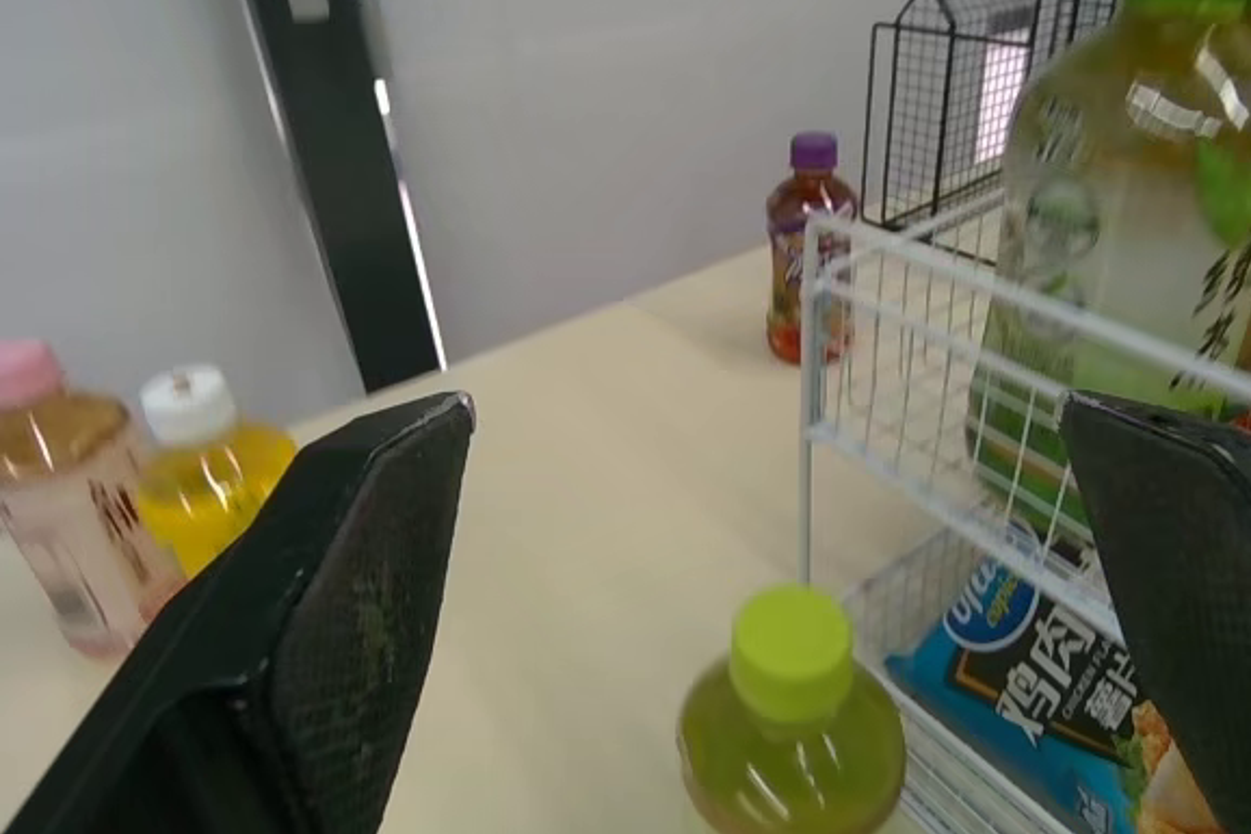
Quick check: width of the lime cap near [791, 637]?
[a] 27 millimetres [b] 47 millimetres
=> a
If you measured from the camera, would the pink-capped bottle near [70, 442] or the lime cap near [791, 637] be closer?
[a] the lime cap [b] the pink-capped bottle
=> a
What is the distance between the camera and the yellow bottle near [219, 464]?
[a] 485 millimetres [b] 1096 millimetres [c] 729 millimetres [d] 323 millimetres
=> d
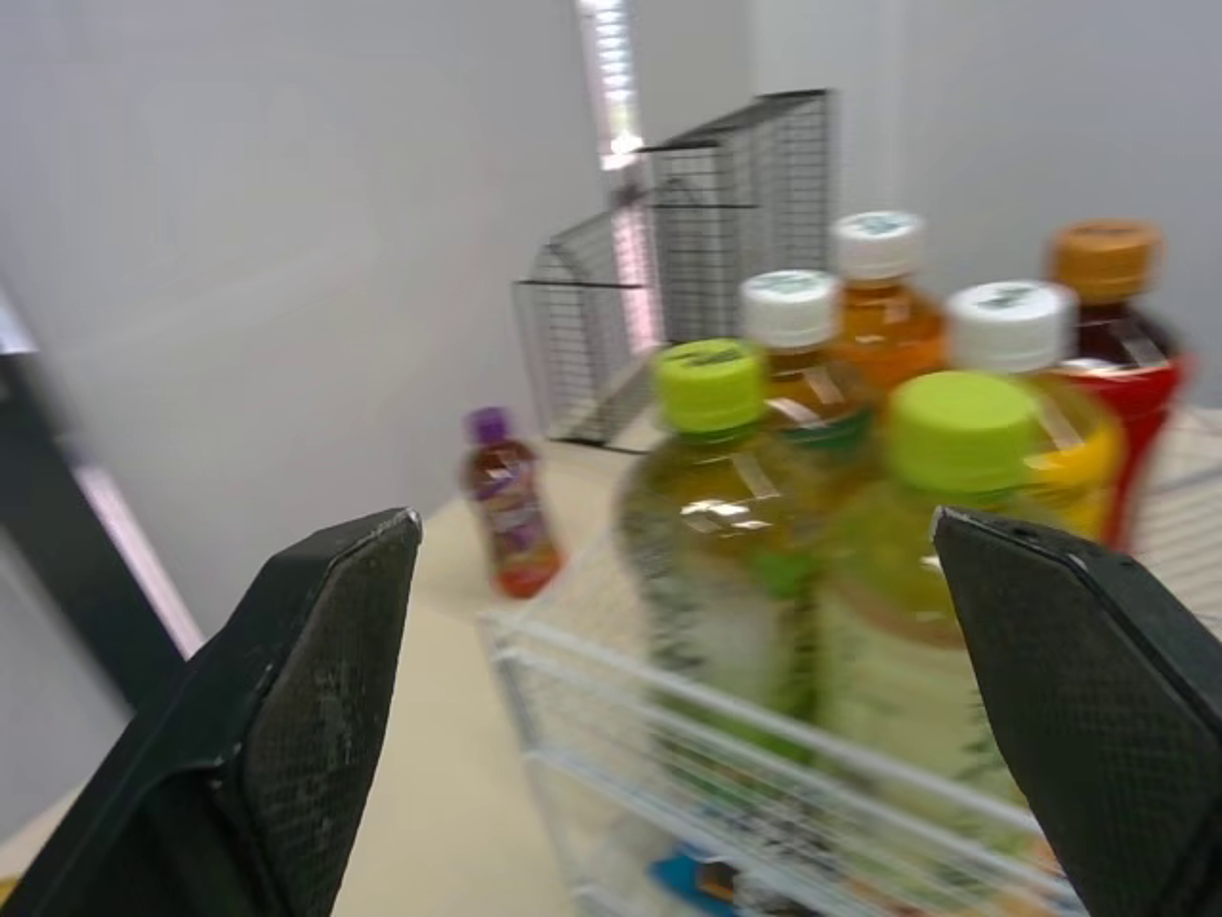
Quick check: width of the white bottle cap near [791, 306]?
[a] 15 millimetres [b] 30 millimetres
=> b
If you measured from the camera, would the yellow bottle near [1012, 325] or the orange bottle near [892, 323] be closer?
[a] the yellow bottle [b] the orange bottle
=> a
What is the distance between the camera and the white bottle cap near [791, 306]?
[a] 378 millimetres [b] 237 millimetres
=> b
